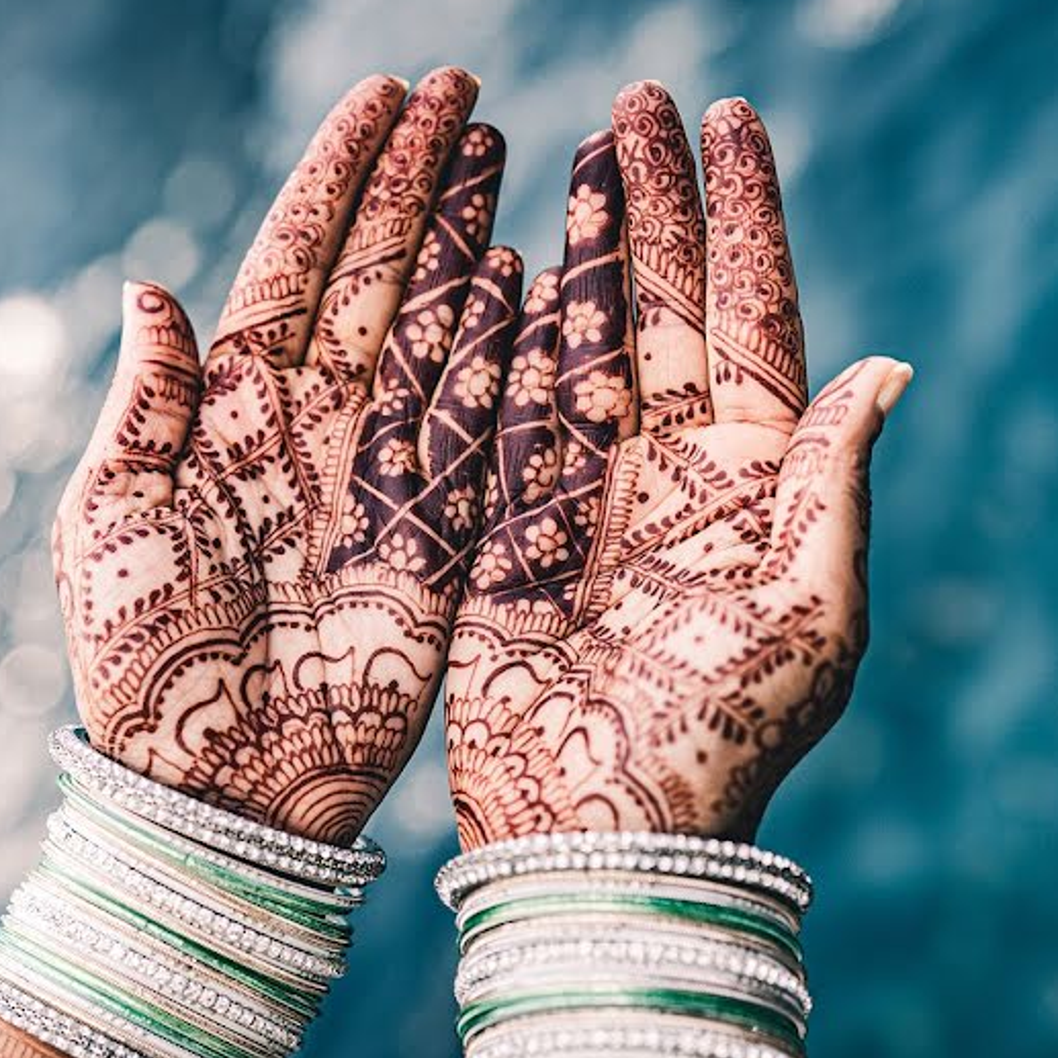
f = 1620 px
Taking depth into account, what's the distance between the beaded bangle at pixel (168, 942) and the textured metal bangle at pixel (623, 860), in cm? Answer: 10.7 cm
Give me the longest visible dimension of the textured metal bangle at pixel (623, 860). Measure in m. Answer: 0.070 m
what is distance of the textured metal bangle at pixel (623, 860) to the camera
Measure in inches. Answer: 12.3 in
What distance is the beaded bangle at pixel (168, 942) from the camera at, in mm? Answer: 355 mm
